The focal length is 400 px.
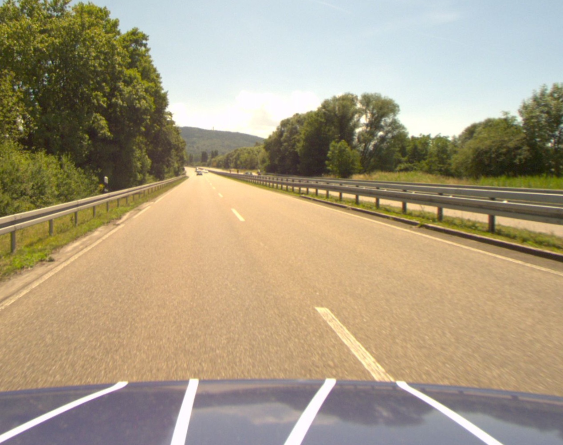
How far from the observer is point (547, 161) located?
3676cm

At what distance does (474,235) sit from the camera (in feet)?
35.4

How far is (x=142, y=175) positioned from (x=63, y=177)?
18.2 metres

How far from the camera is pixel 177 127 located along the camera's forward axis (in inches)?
2279

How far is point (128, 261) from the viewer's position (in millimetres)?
7311

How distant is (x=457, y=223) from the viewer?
1284 cm

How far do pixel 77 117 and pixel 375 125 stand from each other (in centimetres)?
6979

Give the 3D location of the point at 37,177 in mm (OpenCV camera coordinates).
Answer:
(-9681, -1683, 14213)

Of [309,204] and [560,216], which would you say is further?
[309,204]

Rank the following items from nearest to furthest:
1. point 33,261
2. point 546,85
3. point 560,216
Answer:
point 33,261
point 560,216
point 546,85

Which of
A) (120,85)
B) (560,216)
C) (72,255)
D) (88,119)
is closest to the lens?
(72,255)

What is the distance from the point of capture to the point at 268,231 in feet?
36.6

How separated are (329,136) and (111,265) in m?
76.0

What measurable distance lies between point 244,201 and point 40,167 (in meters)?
10.4

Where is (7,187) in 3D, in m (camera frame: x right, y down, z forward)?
(-9.36, -1.13, 12.05)

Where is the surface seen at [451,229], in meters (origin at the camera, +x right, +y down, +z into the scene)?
(4.17, 0.10, 11.79)

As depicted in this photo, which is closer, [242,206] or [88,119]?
[242,206]

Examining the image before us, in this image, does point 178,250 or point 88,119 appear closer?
point 178,250

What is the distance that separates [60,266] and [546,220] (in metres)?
8.85

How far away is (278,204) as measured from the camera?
19.6m

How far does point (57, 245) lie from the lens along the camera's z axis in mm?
8175

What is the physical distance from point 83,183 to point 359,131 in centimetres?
6640

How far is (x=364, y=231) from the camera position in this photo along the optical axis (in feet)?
37.5
